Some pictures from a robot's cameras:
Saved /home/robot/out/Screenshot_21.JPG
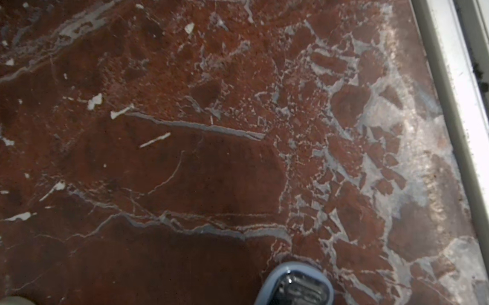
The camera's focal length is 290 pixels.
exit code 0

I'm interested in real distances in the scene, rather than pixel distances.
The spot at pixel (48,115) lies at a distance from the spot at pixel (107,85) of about 3.3 centimetres.
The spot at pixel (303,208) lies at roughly 11.7 centimetres from the camera.
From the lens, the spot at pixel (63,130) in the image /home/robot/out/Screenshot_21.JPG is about 15.2 centimetres away.
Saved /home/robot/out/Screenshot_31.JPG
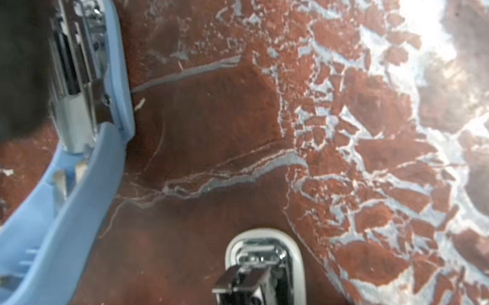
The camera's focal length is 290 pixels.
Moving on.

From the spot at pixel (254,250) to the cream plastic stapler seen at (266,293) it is 1.8 centimetres.
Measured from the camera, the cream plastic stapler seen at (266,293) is 8.4 centimetres away.
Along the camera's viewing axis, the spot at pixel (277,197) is 10.2 centimetres out.
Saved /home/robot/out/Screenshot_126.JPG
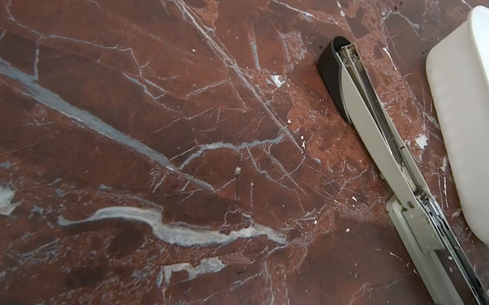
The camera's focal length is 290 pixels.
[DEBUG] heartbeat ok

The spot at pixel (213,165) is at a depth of 19.0 centimetres.
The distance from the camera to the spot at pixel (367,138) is 22.9 centimetres.
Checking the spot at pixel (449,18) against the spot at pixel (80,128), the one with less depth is the spot at pixel (80,128).
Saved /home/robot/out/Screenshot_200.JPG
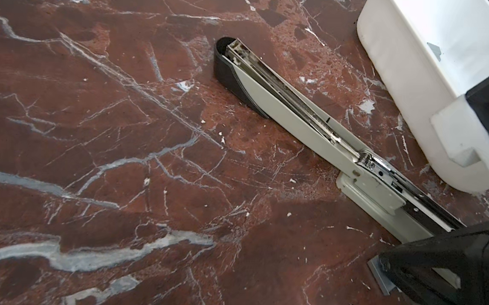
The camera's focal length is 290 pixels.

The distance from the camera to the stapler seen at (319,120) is 21.8 centimetres.
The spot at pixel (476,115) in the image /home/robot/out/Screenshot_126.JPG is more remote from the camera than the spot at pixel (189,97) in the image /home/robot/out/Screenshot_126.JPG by 5.3 centimetres.
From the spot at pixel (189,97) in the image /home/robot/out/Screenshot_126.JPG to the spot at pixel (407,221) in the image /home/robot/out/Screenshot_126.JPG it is 20.0 centimetres.
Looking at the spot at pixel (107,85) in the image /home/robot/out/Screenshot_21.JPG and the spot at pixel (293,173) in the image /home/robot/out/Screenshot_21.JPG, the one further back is the spot at pixel (107,85) in the image /home/robot/out/Screenshot_21.JPG.
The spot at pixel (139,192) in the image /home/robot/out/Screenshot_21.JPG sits 13.8 centimetres from the camera.
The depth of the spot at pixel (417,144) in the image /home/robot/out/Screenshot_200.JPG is 26.6 centimetres.
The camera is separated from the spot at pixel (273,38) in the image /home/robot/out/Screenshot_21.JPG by 12.6 centimetres.
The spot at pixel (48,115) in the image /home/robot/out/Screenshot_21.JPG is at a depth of 15.5 centimetres.
